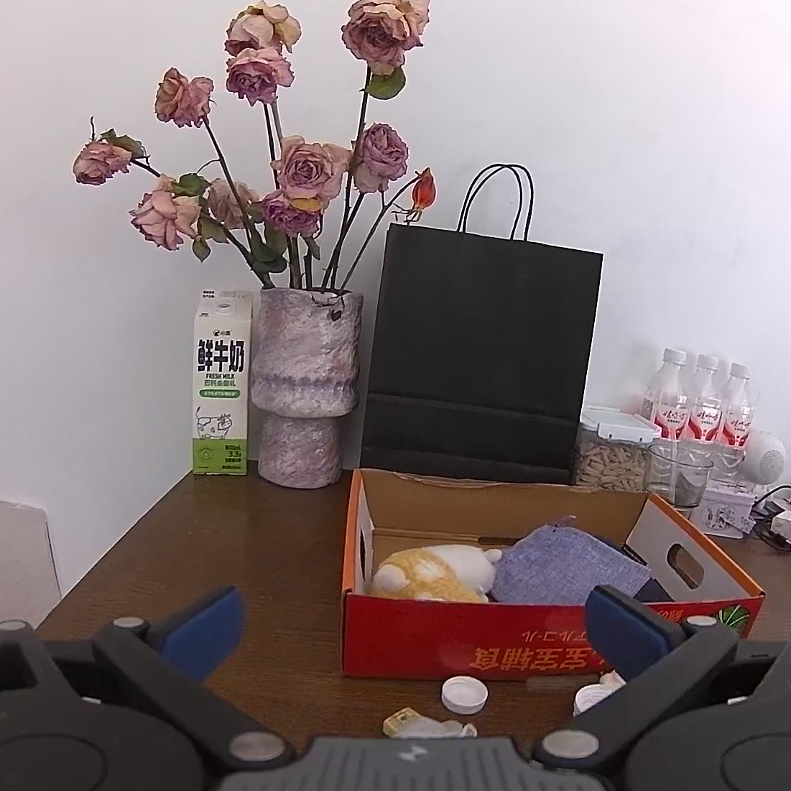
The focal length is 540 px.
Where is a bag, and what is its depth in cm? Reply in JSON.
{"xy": [477, 376], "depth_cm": 61.3}
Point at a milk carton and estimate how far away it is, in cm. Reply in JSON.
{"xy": [222, 357], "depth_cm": 61.6}
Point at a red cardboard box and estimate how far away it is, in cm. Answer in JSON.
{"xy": [393, 513], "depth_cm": 54.7}
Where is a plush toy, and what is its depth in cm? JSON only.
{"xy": [449, 571], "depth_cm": 39.4}
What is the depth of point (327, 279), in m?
0.57
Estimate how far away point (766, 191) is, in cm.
62.5
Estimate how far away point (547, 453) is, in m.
0.63
